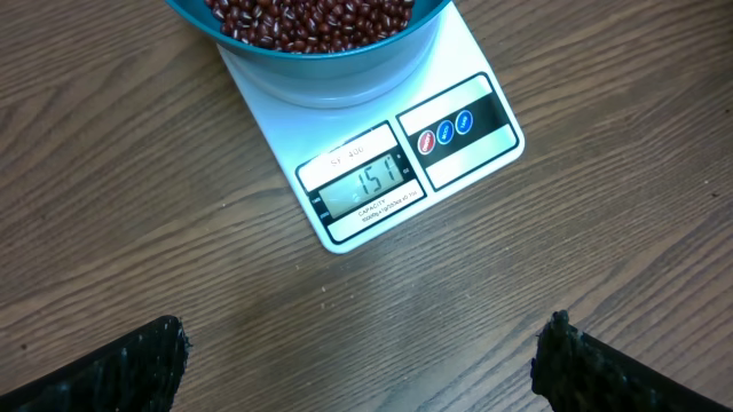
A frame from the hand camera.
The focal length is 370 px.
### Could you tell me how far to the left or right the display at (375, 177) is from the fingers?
Right by 0.5 cm.

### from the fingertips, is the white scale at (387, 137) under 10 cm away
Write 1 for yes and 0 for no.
0

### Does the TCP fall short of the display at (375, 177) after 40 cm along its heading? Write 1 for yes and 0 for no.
0

